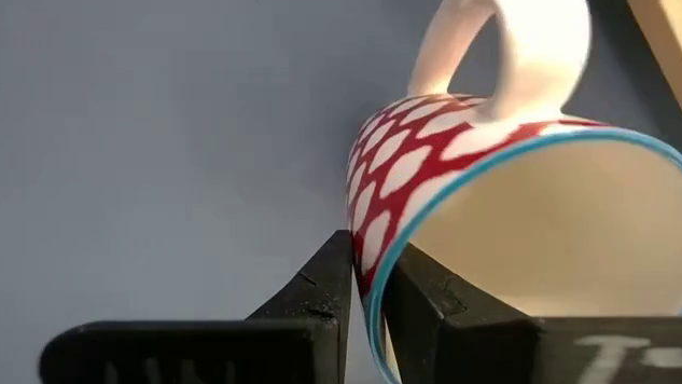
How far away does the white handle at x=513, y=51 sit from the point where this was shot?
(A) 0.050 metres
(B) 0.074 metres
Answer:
B
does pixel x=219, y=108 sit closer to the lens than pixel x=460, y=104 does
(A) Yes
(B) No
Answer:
B
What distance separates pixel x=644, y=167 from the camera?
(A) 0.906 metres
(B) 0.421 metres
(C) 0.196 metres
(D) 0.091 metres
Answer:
D
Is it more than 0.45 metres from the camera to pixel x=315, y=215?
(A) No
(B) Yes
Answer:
A
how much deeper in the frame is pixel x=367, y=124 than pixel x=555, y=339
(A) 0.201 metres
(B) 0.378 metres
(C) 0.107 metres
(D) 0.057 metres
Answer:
C
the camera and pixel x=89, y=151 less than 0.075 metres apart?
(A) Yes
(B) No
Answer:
B
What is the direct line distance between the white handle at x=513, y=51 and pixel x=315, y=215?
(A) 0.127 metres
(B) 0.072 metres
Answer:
A
